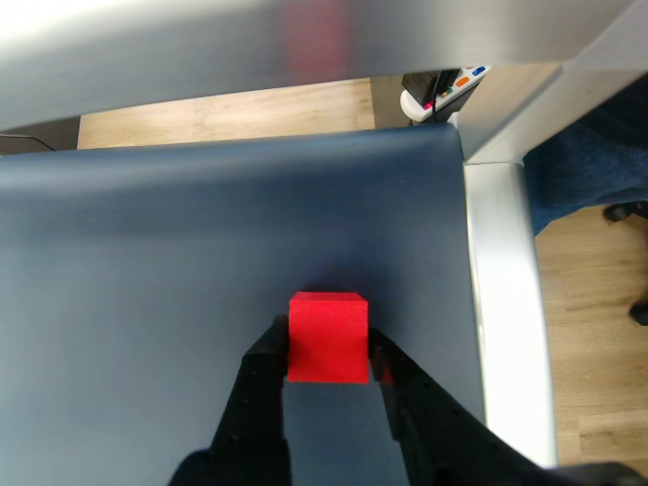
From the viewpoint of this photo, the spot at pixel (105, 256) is 16.1 centimetres away.
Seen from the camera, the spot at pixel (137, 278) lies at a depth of 16.0 centimetres.
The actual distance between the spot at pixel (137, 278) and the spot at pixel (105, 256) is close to 2.6 centimetres.
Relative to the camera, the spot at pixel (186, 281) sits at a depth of 15.9 centimetres.
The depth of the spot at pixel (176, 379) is 15.9 centimetres.
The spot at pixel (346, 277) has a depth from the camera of 15.7 centimetres.
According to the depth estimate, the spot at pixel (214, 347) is 15.8 centimetres from the camera.
